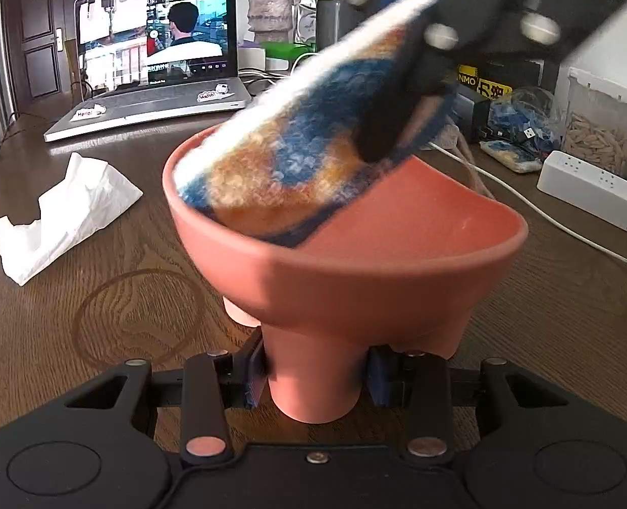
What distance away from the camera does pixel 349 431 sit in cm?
13.6

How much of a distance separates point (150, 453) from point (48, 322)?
170mm

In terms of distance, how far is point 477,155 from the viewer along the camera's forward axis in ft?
1.229

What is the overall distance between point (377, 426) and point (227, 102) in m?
0.468

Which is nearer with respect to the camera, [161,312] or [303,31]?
[161,312]

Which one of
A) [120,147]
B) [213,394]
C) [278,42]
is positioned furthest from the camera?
[278,42]

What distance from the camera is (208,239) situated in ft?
0.262

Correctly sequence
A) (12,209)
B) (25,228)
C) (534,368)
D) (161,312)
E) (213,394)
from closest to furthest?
(213,394) → (534,368) → (161,312) → (25,228) → (12,209)

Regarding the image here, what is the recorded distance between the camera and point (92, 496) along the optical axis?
1.67 inches

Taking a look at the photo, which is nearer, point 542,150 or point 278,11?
point 542,150

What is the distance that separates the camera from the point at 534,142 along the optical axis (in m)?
0.397

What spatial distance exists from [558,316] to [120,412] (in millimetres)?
217

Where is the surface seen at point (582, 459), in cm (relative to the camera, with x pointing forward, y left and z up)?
(4.6, -4.8, -3.7)

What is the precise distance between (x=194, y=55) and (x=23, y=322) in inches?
24.18

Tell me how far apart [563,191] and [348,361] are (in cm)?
30.4

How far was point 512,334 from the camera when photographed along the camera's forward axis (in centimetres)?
17.4

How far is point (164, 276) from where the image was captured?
0.209 metres

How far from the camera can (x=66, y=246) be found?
0.704 ft

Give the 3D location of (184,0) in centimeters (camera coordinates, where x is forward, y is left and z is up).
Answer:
(55.6, 24.6, 47.7)

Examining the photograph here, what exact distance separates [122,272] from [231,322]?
84mm

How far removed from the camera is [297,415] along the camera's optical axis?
137 millimetres

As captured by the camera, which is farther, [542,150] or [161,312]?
[542,150]

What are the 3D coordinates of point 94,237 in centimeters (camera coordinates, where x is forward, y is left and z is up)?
(23.8, 15.8, 1.2)
